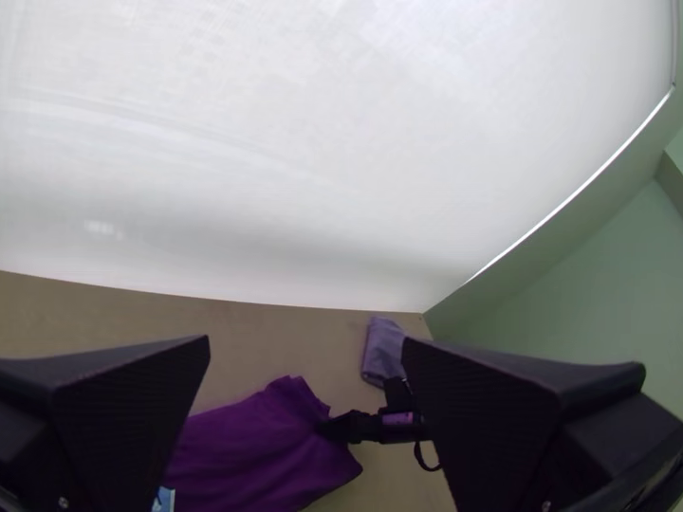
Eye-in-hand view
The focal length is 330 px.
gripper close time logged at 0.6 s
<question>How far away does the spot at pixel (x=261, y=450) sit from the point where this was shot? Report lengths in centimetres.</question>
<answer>38cm</answer>
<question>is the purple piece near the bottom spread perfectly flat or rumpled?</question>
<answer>It's rumpled, with a bunched-up corner.</answer>
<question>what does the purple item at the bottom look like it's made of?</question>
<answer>It looks like soft fabric.</answer>
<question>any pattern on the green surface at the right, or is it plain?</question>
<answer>plain, no pattern</answer>
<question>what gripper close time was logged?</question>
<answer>0.6 s</answer>
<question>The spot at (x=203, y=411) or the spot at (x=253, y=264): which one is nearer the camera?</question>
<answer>the spot at (x=203, y=411)</answer>
